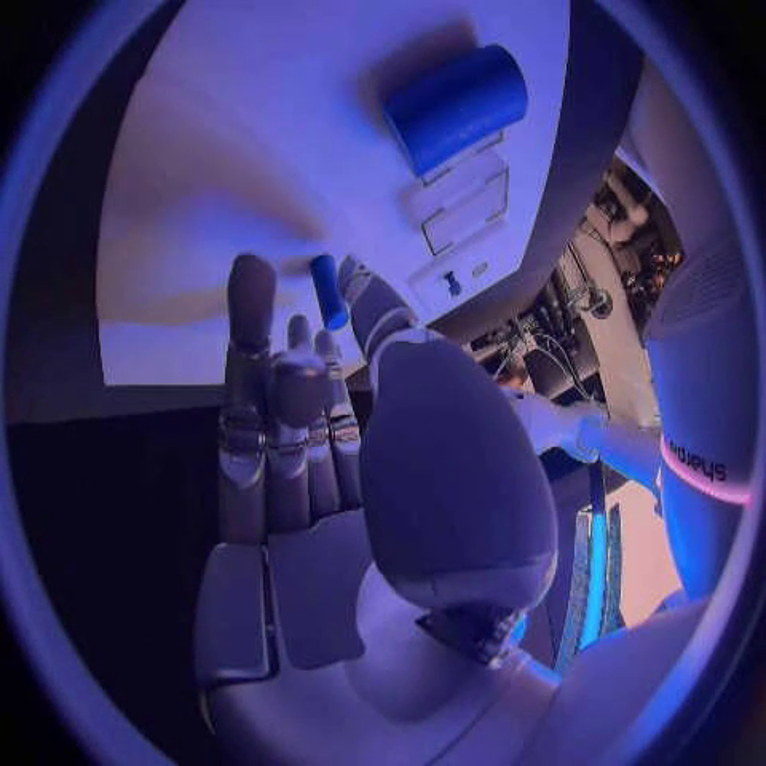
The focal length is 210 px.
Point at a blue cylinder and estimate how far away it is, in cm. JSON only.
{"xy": [323, 267], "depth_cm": 12.4}
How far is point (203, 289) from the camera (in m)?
0.10
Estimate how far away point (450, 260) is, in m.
0.20
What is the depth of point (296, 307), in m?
0.17
